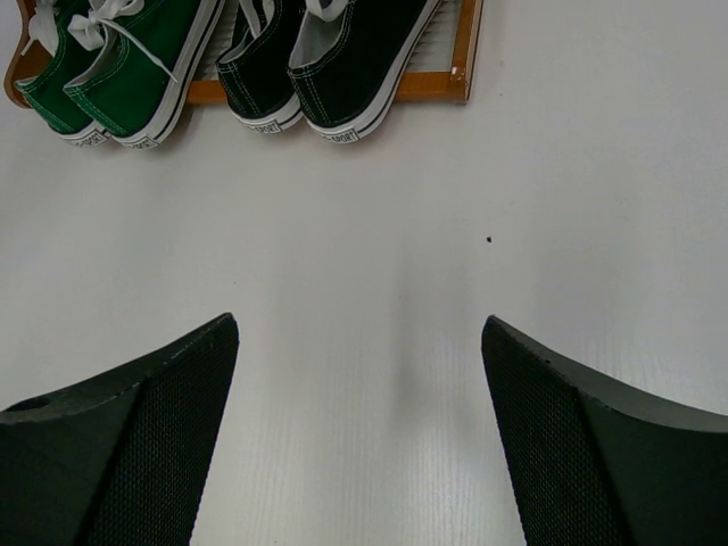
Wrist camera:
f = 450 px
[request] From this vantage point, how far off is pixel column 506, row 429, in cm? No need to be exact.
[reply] 12 cm
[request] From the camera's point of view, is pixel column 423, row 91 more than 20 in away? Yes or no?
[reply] no
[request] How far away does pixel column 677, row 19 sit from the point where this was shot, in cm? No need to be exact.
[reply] 32 cm
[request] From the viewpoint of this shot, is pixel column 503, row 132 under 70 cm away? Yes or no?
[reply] yes
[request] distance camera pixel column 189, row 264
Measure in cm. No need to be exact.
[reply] 39 cm
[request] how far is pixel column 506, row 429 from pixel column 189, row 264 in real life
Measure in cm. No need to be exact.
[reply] 33 cm
